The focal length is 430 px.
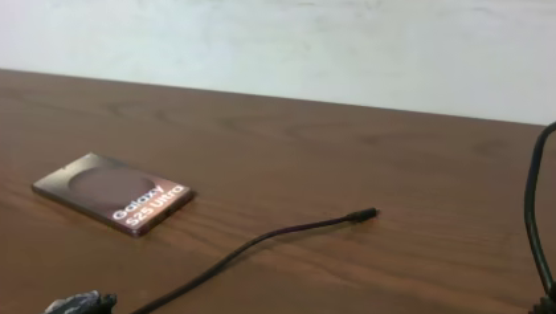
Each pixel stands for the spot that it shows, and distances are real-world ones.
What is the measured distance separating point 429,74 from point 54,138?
1.663ft

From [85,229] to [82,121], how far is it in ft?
0.920

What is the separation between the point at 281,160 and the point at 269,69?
0.200m

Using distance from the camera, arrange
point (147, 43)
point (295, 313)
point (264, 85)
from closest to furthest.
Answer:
point (295, 313) → point (264, 85) → point (147, 43)

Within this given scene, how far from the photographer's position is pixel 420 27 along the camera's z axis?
53.2 centimetres

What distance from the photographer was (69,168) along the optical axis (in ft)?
1.634

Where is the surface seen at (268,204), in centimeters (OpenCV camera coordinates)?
(-0.9, 4.7, 42.4)

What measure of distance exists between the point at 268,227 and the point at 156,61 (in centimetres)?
43.2

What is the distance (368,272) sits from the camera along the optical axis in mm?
330

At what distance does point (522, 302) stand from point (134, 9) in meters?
0.650

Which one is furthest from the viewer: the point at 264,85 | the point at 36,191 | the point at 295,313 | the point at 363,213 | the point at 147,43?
the point at 147,43

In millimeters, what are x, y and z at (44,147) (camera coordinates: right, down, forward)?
(-300, -11, 580)

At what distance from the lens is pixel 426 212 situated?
0.387 m

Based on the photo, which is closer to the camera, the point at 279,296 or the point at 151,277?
the point at 279,296

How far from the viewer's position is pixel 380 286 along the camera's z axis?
315 mm

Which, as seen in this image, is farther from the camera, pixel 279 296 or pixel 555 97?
pixel 555 97

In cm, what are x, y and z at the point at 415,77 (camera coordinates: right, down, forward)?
(18.3, -10.6, 56.2)

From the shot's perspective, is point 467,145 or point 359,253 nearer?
point 359,253

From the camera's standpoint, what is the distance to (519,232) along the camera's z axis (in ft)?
1.150

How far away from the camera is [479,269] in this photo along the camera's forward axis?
31.9cm

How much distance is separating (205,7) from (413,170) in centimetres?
38.6

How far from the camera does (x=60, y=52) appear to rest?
790mm

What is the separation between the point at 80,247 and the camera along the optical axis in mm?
392
